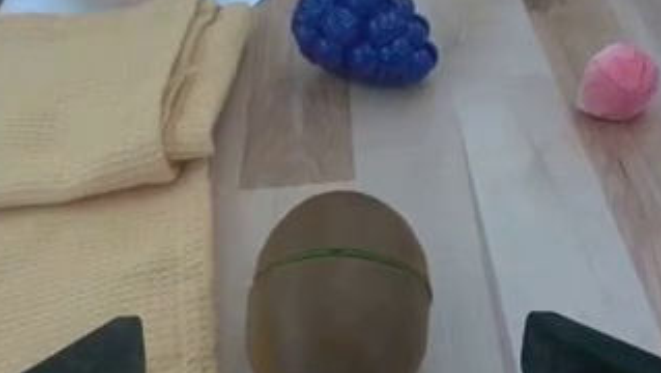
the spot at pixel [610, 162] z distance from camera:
26.0 centimeters
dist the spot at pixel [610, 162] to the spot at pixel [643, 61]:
4.0 centimeters
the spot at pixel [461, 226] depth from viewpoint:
24.3 centimeters
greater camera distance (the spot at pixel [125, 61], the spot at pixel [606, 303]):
the spot at pixel [125, 61]
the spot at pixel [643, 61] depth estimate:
26.3 centimeters
